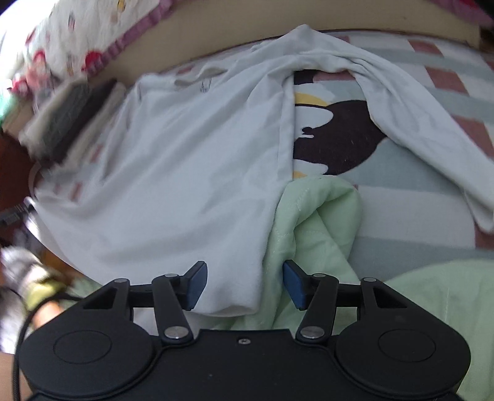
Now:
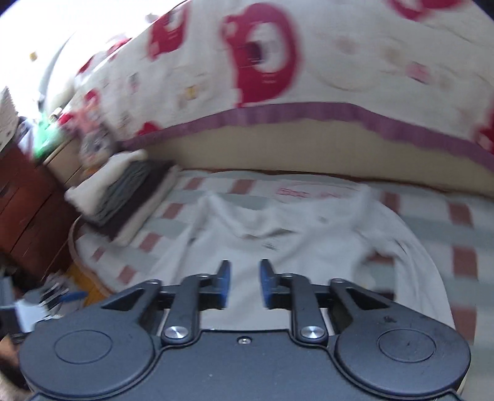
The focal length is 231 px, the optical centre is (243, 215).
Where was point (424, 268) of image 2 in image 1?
[395, 79]
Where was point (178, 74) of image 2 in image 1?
out of view
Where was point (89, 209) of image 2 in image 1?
[35, 136]
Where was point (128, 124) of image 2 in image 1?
[73, 63]
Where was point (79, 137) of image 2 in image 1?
[31, 97]
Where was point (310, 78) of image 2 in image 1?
out of view
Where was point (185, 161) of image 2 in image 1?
[127, 76]
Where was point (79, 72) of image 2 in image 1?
[26, 43]
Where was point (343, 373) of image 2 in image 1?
on the gripper
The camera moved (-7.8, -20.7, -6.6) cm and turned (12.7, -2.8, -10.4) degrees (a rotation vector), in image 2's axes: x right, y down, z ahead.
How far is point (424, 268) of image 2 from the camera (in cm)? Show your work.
Same point in image 1: (395, 79)
Lens distortion: too large to triangulate
Depth by eye ≈ 33.6 cm
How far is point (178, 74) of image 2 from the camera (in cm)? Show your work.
Same point in image 1: out of view, so can't triangulate
Depth by eye ≈ 55.5 cm
